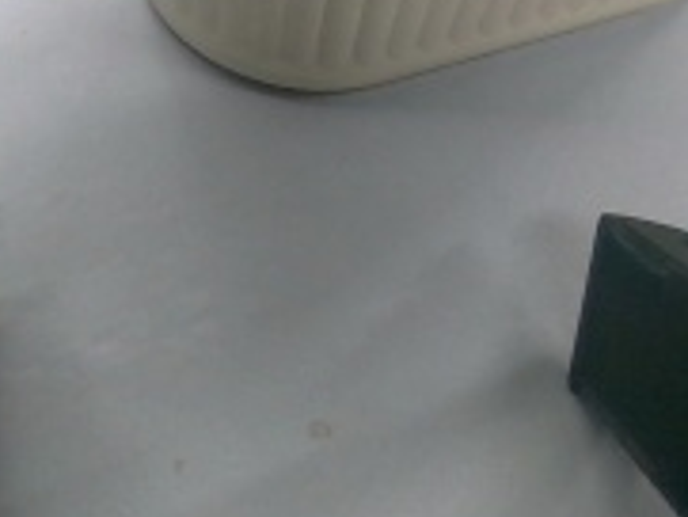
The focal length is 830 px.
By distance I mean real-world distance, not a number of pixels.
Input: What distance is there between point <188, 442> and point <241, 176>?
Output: 1.6 inches
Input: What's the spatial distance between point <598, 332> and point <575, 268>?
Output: 1.0 inches
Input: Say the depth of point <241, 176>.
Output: 4.7 inches
